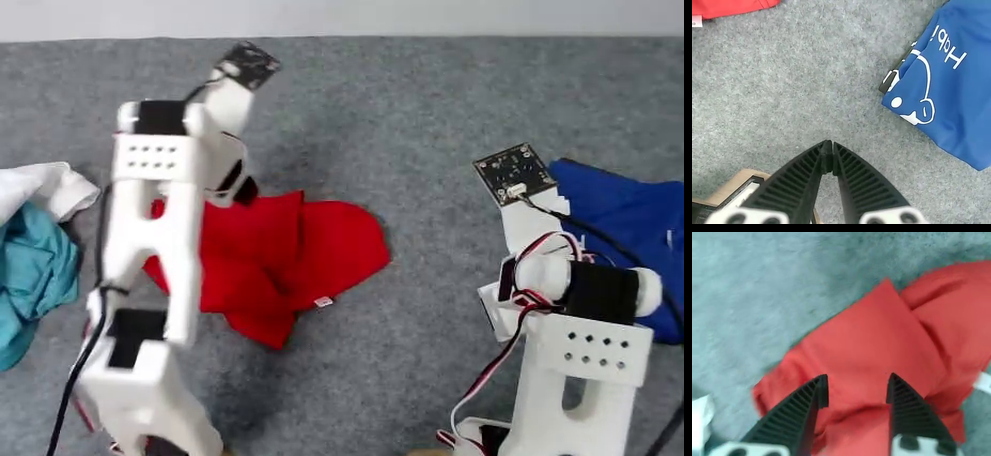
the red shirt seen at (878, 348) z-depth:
21.0 cm.
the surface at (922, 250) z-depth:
19.3 cm.
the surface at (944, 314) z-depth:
19.3 cm.
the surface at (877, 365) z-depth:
21.2 cm.
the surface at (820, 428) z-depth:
23.0 cm.
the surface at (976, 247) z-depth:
18.6 cm.
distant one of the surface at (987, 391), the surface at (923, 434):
The surface at (987, 391).
